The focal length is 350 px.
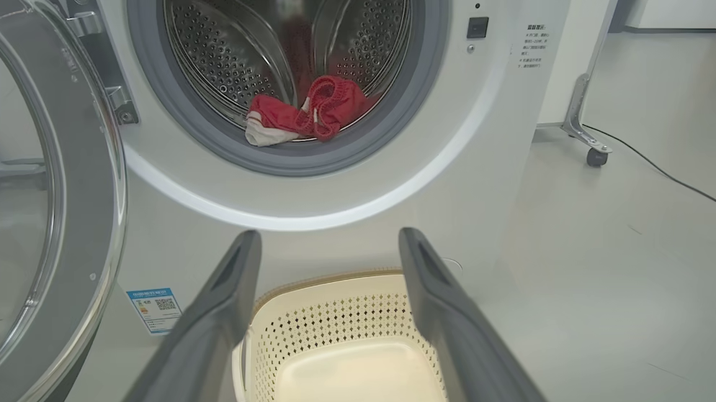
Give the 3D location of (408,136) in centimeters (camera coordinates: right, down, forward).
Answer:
(6.2, -7.8, 43.8)

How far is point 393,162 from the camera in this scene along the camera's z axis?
1.489ft

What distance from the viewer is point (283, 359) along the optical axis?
1.681 ft

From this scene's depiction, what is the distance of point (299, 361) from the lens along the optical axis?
0.52 metres

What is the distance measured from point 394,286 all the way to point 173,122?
36.5cm

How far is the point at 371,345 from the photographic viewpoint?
55.9 cm

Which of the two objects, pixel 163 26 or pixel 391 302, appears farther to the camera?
pixel 391 302

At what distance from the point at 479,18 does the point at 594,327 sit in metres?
0.62

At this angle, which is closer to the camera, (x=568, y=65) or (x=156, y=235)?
(x=156, y=235)

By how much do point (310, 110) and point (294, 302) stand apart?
0.27 m

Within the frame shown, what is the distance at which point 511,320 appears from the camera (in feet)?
2.20

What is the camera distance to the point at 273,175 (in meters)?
0.44

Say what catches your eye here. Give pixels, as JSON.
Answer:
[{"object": "clothes", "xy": [307, 120]}]

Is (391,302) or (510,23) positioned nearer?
(510,23)

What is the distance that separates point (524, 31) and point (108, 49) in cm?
41.9

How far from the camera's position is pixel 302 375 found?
0.51m

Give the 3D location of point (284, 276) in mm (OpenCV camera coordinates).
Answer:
(-107, 111, 508)

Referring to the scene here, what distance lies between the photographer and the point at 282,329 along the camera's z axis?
50.8 centimetres
